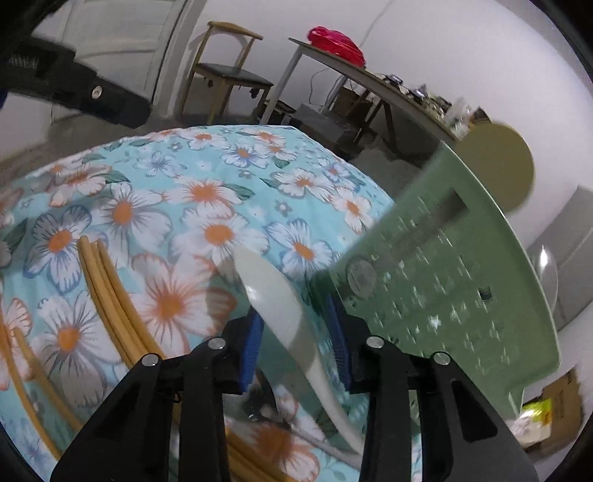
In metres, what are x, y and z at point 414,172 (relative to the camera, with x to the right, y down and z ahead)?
(0.735, -0.444, 1.208)

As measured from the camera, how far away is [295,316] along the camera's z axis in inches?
4.72

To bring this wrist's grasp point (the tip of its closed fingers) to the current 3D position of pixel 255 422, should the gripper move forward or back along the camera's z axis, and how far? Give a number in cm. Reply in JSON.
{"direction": "back", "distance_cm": 3.2}

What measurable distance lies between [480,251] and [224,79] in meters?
1.204

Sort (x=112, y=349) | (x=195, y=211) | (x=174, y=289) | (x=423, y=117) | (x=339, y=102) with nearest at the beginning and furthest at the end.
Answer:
(x=112, y=349), (x=174, y=289), (x=195, y=211), (x=423, y=117), (x=339, y=102)

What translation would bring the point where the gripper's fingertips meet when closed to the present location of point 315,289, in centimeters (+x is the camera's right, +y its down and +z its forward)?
(1.6, -0.2, 4.7)

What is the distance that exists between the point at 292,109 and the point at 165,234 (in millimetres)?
1847

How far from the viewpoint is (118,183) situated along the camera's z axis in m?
0.135

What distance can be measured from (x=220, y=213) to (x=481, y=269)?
0.175 metres

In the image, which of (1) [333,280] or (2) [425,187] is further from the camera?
(1) [333,280]

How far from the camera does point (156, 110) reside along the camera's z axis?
3.724 feet

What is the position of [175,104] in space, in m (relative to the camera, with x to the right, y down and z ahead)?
(-0.764, -0.904, 1.118)

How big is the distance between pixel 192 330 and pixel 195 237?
0.207 feet

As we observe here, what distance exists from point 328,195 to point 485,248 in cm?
19.9

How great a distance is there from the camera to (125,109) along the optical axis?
0.257ft

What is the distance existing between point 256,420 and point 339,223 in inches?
7.73

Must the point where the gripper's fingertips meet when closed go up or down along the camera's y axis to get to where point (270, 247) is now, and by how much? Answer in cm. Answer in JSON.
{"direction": "up", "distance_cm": 3.5}

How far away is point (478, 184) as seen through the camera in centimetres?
7.1

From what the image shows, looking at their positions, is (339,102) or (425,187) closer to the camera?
(425,187)

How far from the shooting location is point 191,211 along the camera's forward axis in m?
0.158

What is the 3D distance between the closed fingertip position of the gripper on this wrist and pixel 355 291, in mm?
43

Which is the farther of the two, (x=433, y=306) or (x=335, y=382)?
(x=335, y=382)

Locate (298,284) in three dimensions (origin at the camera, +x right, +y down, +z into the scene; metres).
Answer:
(0.003, 0.029, 0.171)

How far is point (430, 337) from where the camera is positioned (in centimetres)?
10.2

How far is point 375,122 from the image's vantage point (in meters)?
1.680

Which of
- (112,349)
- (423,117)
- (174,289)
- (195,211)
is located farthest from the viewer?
(423,117)

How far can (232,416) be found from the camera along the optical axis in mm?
95
